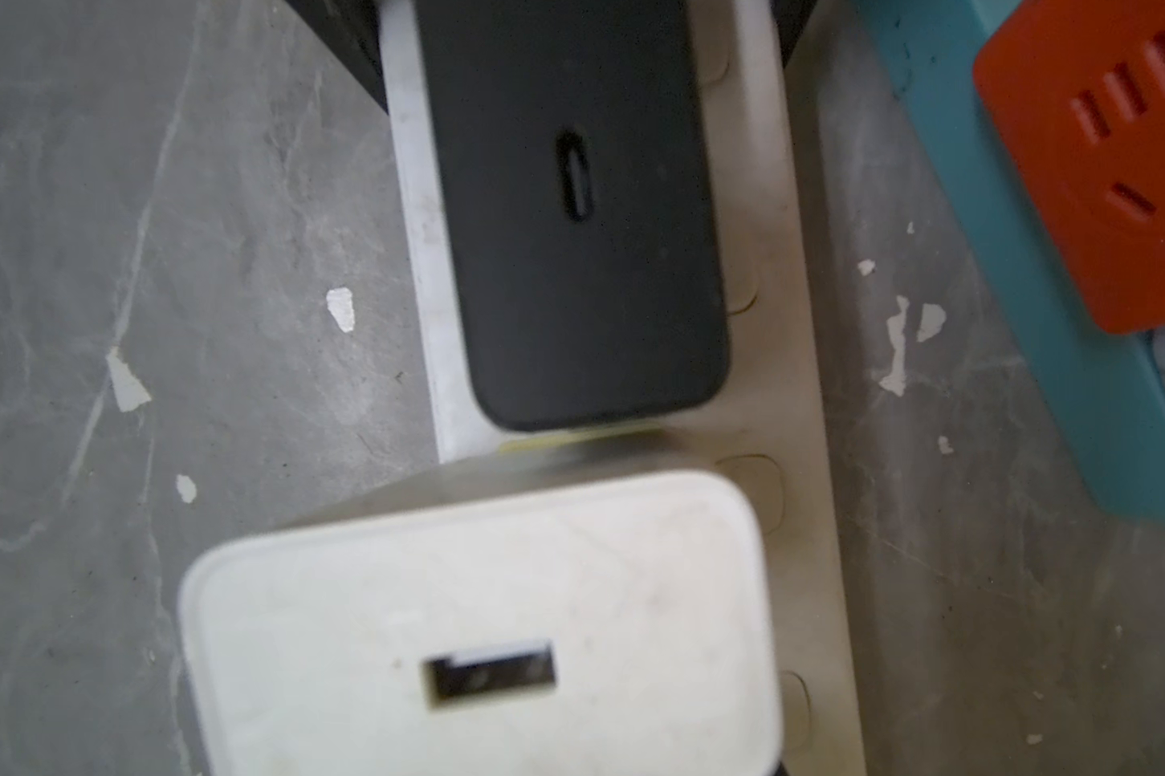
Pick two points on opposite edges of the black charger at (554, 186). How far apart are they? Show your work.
Actual size ~ 2.8 cm
Edge pixels: (440, 201), (706, 167)
Size in the image = sqrt((706 - 440)**2 + (201 - 167)**2) = 268 px
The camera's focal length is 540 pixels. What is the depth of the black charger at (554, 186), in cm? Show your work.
Distance from the camera = focal length * actual size / size in the image = 540 * 2.8 / 268 = 5.6 cm
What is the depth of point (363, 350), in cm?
13.5
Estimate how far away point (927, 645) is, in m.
0.142
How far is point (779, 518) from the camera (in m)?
0.109
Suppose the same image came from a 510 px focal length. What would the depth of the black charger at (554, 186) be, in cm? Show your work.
Distance from the camera = focal length * actual size / size in the image = 510 * 2.8 / 268 = 5.3 cm
